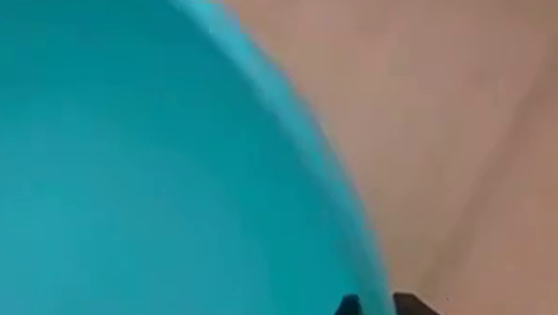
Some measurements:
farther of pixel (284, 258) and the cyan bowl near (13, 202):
cyan bowl near (13, 202)
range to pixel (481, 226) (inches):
7.8
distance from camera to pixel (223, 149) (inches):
4.6
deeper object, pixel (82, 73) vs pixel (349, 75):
pixel (349, 75)
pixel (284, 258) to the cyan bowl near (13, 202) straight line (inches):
2.5
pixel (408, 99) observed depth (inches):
7.5
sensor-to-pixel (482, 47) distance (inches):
7.6
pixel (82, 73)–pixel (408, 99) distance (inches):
4.1
